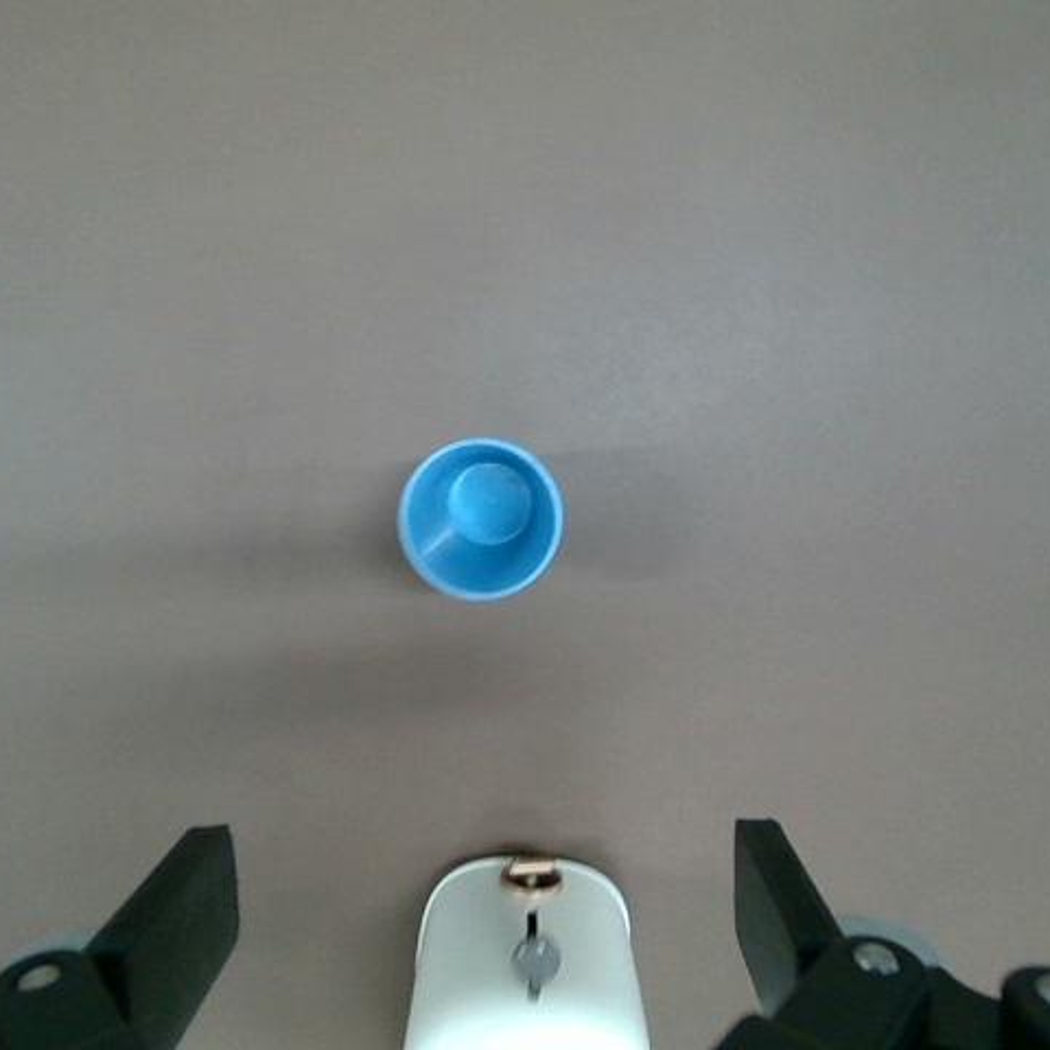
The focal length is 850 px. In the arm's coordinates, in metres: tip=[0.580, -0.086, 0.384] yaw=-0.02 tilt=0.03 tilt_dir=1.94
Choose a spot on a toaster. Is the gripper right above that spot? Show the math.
Toaster: pixel (526, 965)
Going straight down, the gripper lands at: (522, 589)
Offset right in the picture ≈ -0.001 m
Offset up in the picture ≈ -0.190 m
Picture right, in the arm's axes = (cos(yaw), sin(yaw)) = (cos(-0.02), sin(-0.02)) = (1.000, -0.020)
Picture up, in the arm's axes = (-sin(yaw), cos(yaw)) = (0.020, 1.000)
Move = offset right * picture right + offset up * picture up = -0.001 * (1.000, -0.020) + (-0.190) * (0.020, 1.000) = (-0.005, -0.190) m
New position = tip + move = (0.580, -0.086) + (-0.005, -0.190) = (0.575, -0.276) m
Distance to move = sqrt((-0.005)^2 + (-0.190)^2) = 0.190 m
Lined up (within 0.02 m)? 0.190 >= 0.02, so no
